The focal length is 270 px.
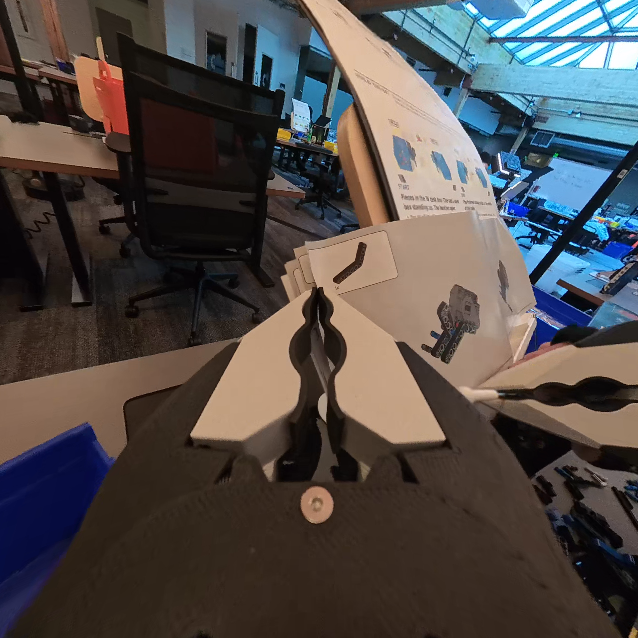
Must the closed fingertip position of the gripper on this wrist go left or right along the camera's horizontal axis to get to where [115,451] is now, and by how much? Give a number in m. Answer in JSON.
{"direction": "left", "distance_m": 0.200}

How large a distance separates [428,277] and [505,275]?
0.649ft

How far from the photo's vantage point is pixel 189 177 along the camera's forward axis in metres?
0.992

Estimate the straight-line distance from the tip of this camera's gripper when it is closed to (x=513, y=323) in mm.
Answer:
260

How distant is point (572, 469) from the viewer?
0.382m

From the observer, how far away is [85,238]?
73.02 inches

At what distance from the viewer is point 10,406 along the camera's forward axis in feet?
0.888

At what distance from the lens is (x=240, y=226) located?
1184mm

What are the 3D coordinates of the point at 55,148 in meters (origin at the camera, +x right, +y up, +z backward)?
(-1.067, 0.692, -1.083)

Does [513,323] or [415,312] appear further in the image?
[513,323]

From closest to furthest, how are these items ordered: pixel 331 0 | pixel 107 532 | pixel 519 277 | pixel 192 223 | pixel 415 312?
pixel 107 532 → pixel 415 312 → pixel 331 0 → pixel 519 277 → pixel 192 223

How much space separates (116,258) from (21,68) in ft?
4.943

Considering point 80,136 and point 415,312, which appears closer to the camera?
point 415,312

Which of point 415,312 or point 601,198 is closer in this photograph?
point 415,312

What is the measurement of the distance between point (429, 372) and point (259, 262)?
207.4cm

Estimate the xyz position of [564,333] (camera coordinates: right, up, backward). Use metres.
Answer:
(0.181, -0.011, -0.197)

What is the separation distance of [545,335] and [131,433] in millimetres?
697

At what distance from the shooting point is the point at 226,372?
8.3 centimetres

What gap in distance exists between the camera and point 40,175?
222.7cm

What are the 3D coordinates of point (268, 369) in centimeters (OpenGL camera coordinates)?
(-1.6, -1.6, -8.4)

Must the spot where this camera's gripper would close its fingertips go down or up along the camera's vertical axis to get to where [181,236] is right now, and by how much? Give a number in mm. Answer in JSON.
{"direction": "up", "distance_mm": 321}

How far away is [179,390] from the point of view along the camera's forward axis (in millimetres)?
77

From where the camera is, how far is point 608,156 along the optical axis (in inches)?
192.67

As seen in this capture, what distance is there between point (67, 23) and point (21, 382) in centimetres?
687.8

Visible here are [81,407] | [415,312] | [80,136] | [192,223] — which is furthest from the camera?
[80,136]

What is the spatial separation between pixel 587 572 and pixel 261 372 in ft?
1.417

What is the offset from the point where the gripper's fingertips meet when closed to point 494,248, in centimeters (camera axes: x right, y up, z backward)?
(19.4, 6.3, -14.5)
